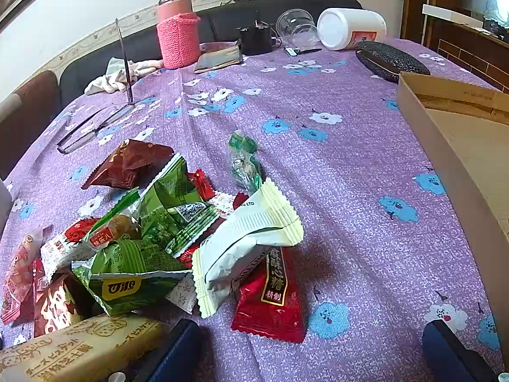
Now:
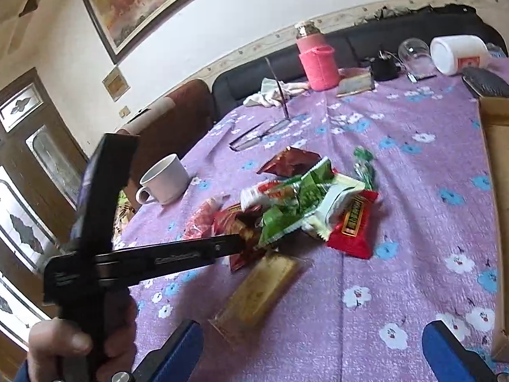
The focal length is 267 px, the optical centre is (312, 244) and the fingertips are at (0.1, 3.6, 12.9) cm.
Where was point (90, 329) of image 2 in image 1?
out of view
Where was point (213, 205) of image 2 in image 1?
[31, 248]
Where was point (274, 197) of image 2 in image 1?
[101, 241]
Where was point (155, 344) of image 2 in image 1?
out of view
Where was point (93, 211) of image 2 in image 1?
out of view
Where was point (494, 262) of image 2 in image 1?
[486, 305]
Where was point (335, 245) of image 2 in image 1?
[246, 325]
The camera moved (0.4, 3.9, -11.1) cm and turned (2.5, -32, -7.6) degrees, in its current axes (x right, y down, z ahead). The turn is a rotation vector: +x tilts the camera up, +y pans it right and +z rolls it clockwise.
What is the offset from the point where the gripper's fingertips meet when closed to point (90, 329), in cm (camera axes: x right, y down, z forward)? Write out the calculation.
Match in image 1: out of view, so can't triangulate
Depth ~ 12.4 cm
Right of the camera ~ -14.6 cm
Down from the camera ~ 5.6 cm
Offset = (right, down, depth) - fingertips = (-14.6, 5.6, 12.4) - (0.1, 3.6, 12.9) = (-14.7, 2.0, -0.5) cm
Is that point where the fingertips would close? no
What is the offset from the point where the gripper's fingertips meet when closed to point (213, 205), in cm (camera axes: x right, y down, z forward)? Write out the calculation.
Match in image 1: (31, 248)
Lens distortion: too large to triangulate
Depth ~ 33.9 cm
Right of the camera ~ -13.2 cm
Down from the camera ~ -5.2 cm
Offset = (right, down, depth) - fingertips = (-13.2, -5.2, 33.9) - (0.1, 3.6, 12.9) = (-13.3, -8.8, 21.0) cm
Is that point where the fingertips would close? no
